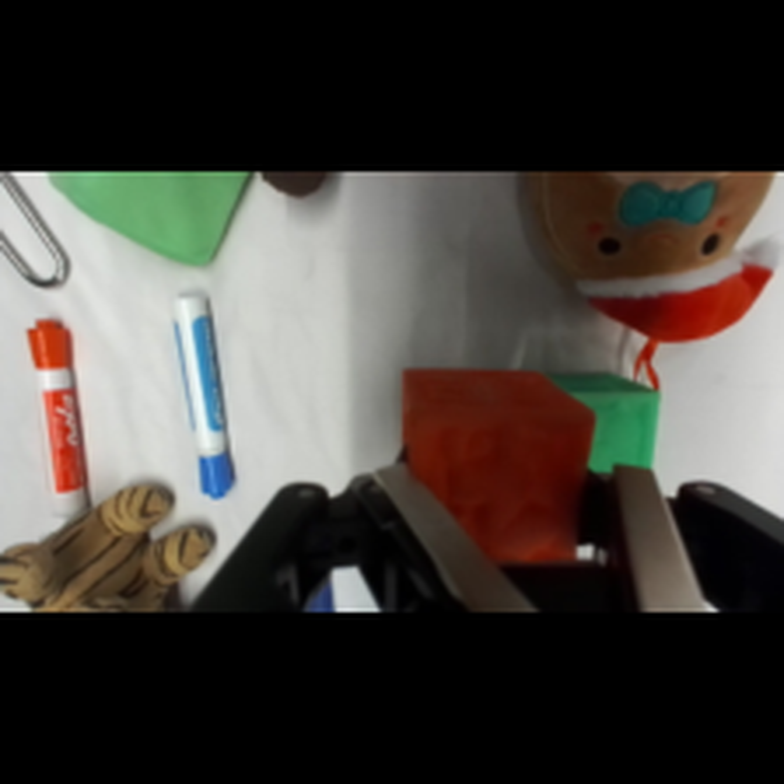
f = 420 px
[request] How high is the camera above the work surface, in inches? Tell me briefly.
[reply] The lens's height over the work surface is 10.1 in.
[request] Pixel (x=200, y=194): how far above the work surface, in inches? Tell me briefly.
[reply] Measured up from the work surface, pixel (x=200, y=194) is at 0.8 in.
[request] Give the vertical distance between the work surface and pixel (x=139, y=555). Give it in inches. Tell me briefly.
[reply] Relative to the work surface, the height of pixel (x=139, y=555) is 0.7 in.
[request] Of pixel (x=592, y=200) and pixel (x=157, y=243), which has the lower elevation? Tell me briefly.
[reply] The one that's lower is pixel (x=157, y=243).
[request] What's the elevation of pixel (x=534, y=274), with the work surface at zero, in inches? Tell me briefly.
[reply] Pixel (x=534, y=274) is 0.0 in above the work surface.
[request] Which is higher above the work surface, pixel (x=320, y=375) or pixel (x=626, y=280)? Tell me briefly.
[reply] The one that's higher is pixel (x=626, y=280).
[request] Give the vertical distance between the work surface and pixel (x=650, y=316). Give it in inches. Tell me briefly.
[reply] Relative to the work surface, the height of pixel (x=650, y=316) is 2.0 in.
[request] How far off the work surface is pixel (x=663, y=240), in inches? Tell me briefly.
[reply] Pixel (x=663, y=240) is 2.7 in above the work surface.
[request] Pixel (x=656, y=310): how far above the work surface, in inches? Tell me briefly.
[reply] Pixel (x=656, y=310) is 2.1 in above the work surface.
